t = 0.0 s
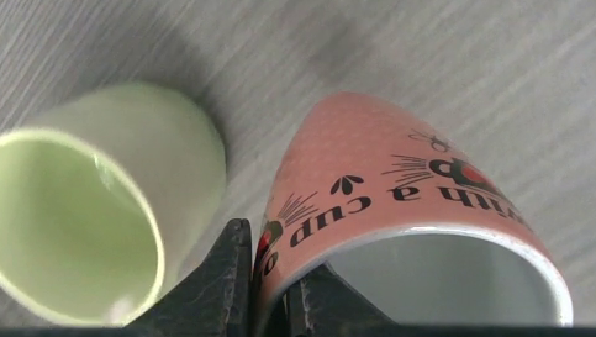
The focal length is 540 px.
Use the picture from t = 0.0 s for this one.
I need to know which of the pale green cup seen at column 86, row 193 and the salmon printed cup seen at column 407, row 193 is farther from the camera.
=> pale green cup
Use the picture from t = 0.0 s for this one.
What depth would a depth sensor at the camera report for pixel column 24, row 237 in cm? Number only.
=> 22.8
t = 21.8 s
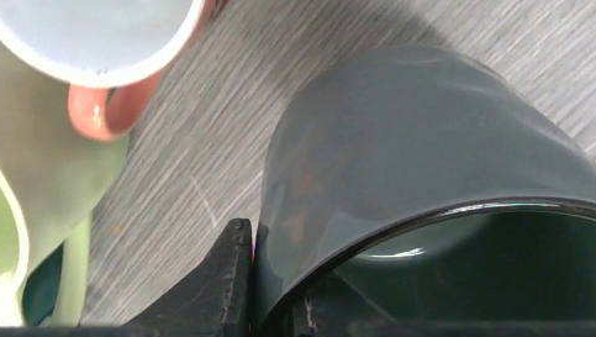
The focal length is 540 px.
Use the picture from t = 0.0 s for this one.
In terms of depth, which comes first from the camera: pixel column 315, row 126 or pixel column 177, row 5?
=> pixel column 315, row 126
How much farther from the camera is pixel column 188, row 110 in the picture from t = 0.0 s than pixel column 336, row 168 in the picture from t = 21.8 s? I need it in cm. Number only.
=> 14.1
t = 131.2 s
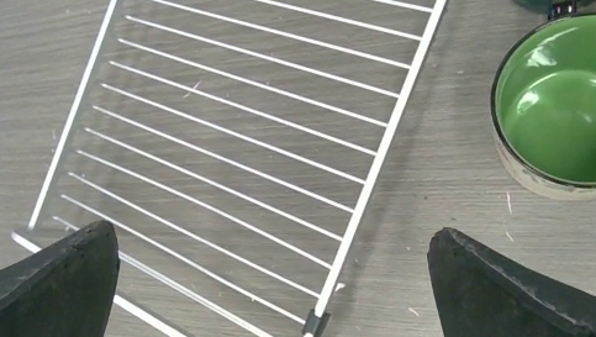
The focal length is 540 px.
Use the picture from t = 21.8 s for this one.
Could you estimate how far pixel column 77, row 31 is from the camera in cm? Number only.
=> 14.8
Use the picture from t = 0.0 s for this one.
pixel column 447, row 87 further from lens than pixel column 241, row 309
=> Yes.
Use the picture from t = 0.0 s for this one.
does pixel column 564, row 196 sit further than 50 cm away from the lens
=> No.
